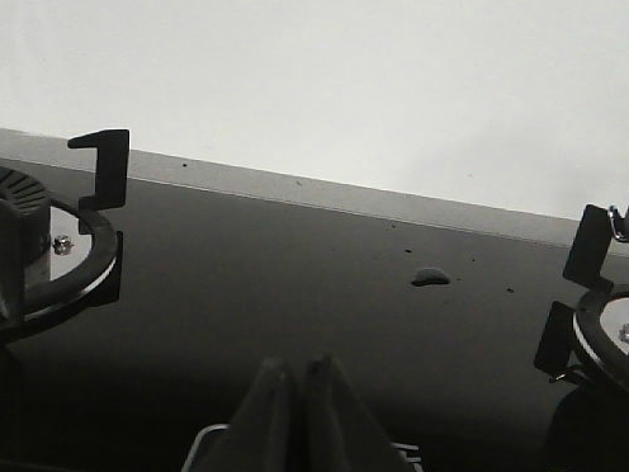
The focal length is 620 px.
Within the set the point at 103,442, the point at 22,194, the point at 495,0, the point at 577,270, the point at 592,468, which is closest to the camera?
the point at 103,442

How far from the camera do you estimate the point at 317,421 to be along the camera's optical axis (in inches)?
3.60

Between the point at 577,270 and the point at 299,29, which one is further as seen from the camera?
the point at 299,29

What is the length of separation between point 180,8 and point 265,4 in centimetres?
7.1

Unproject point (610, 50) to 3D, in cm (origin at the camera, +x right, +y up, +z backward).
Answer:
(24.9, 15.6, -53.3)

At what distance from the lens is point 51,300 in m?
0.290

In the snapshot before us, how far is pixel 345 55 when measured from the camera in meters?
0.534

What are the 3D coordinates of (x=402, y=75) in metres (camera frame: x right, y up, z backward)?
(0.076, 0.139, -0.540)

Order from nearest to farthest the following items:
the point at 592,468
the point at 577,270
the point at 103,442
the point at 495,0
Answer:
the point at 103,442
the point at 592,468
the point at 577,270
the point at 495,0

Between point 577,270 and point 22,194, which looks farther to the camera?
point 577,270

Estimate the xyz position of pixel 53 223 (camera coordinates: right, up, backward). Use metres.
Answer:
(-0.150, 0.007, -0.358)

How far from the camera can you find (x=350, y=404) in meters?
0.094

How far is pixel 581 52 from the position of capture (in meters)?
0.534

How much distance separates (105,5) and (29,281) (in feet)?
1.012

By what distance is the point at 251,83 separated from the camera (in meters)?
0.542

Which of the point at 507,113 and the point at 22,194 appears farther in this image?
the point at 507,113

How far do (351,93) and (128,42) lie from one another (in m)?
0.195

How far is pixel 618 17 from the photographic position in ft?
1.718

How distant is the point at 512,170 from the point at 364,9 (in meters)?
0.196

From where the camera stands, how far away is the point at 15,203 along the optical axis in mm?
321

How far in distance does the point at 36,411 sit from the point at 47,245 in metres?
0.123

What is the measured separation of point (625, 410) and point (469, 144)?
313mm

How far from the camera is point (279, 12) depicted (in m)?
0.521
